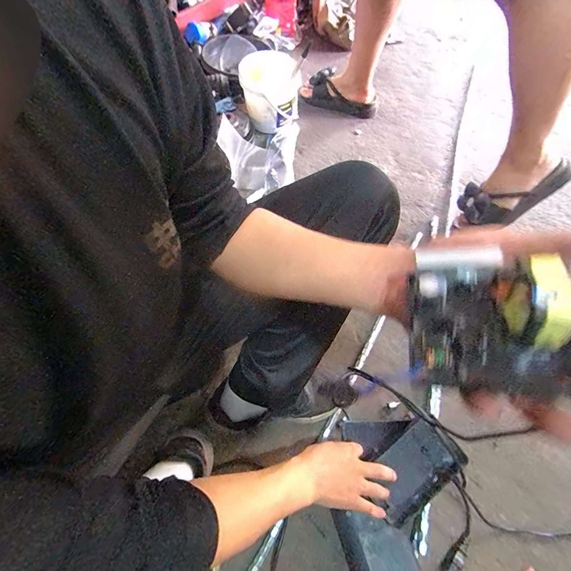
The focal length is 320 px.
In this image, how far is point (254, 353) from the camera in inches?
19.51

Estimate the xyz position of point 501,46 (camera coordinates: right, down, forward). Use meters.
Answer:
(0.690, -0.765, 1.002)

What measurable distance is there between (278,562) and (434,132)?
111.6cm

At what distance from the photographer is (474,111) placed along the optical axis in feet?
3.359

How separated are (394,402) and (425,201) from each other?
0.528 meters

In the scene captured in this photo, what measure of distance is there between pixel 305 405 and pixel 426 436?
0.207 m

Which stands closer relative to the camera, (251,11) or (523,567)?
(523,567)

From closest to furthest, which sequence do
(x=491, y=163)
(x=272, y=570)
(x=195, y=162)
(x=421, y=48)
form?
1. (x=195, y=162)
2. (x=272, y=570)
3. (x=491, y=163)
4. (x=421, y=48)

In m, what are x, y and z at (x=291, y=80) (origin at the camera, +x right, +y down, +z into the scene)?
(0.017, -0.580, 0.890)

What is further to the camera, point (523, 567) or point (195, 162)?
point (523, 567)

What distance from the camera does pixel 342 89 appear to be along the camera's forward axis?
3.150 feet

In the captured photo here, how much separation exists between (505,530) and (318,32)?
147.3 cm

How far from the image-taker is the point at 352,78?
3.011 ft

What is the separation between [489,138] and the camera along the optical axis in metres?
0.905

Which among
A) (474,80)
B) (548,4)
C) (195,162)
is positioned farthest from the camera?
(474,80)

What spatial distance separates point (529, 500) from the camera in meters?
0.567

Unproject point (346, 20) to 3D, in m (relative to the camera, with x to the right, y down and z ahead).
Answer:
(0.213, -0.921, 1.089)

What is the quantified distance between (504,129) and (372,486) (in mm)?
1029

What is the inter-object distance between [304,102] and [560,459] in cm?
108.8

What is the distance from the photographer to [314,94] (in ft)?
3.251

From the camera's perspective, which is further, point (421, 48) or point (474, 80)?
point (421, 48)

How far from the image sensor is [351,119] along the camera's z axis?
96.8cm

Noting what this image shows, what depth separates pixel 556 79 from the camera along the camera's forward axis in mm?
493
